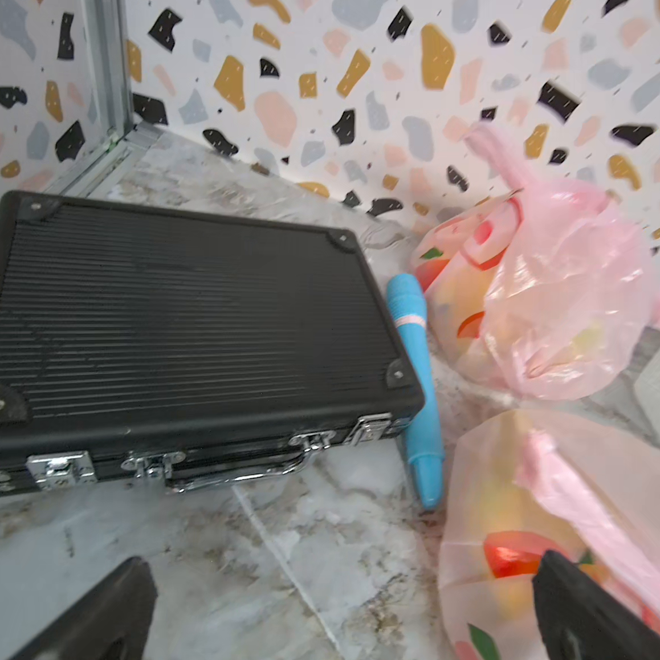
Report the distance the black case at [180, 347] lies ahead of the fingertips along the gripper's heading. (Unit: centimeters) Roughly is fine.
About 17 centimeters, forward only.
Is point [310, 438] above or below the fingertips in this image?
In the image, point [310, 438] is above the fingertips.
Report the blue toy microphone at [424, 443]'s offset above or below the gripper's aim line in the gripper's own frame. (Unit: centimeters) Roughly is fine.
The up/down offset of the blue toy microphone at [424, 443] from the tool axis, in gripper coordinates, is 12 centimeters down.
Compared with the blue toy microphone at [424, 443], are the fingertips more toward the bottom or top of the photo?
The fingertips are closer to the bottom edge than the blue toy microphone at [424, 443].
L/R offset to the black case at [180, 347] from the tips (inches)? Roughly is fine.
Roughly 4 inches to the left for the black case at [180, 347].
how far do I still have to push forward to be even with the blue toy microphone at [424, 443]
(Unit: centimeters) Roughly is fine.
About 19 centimeters, forward only.
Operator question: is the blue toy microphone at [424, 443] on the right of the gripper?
yes
